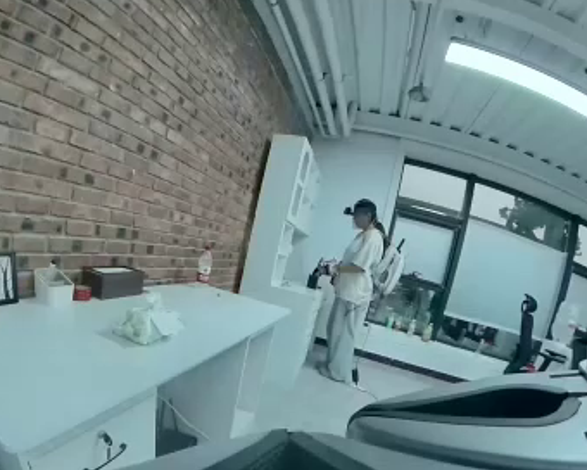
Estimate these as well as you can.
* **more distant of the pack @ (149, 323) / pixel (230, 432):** pixel (230, 432)
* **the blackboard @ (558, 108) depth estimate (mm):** no blackboard in view
